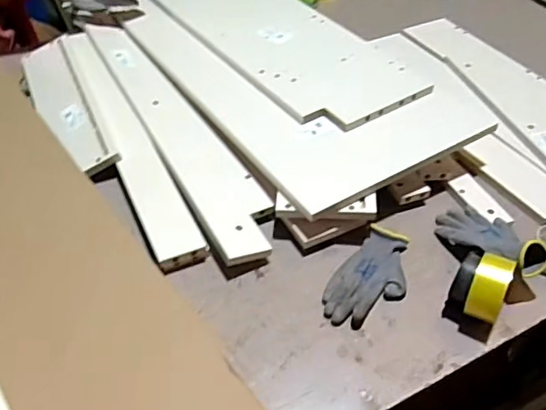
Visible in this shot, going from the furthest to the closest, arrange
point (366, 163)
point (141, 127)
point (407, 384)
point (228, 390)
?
point (141, 127) → point (366, 163) → point (407, 384) → point (228, 390)

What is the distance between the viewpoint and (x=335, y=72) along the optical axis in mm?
1082

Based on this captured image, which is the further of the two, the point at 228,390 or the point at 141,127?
the point at 141,127

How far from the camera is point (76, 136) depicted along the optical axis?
100.7 cm

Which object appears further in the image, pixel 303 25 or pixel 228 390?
pixel 303 25

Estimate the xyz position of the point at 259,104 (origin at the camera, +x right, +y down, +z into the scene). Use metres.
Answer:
(-0.028, -0.194, 1.052)

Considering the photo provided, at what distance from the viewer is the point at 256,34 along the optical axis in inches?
48.06

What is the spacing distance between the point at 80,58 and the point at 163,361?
2.651 feet

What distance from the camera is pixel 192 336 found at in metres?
0.695

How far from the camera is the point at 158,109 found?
42.33 inches

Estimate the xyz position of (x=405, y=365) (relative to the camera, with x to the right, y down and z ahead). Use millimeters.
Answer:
(187, 227, 745)

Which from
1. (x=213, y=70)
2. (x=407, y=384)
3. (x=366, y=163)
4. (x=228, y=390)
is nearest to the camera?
(x=228, y=390)

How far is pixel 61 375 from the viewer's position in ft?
1.997

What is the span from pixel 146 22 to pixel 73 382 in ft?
3.099

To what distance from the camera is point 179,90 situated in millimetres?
1121

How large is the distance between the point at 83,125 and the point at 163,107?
0.159 metres

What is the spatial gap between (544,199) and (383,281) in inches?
15.01

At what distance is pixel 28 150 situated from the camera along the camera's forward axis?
37.37 inches

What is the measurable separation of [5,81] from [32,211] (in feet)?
1.563

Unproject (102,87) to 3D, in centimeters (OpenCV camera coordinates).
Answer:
(-36.0, -24.5, 112.8)

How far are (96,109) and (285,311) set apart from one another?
0.579 m

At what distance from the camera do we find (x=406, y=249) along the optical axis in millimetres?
892
